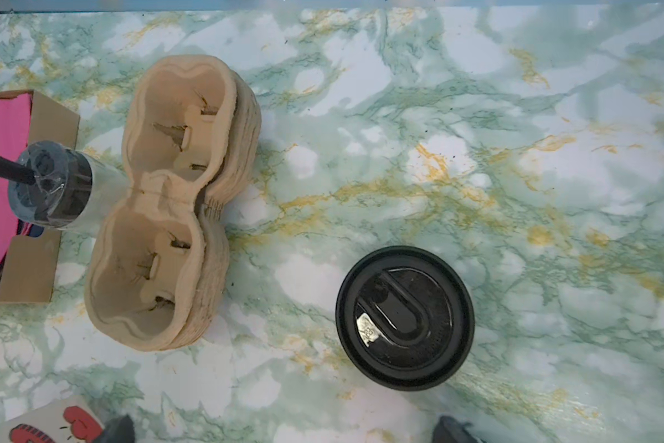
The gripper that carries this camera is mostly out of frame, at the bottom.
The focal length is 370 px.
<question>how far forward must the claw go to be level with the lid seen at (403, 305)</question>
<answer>Estimated 12.7 centimetres.</answer>
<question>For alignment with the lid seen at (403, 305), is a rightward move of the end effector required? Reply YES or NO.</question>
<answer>YES</answer>
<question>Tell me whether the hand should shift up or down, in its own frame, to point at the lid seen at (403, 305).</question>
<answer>Shift down.</answer>
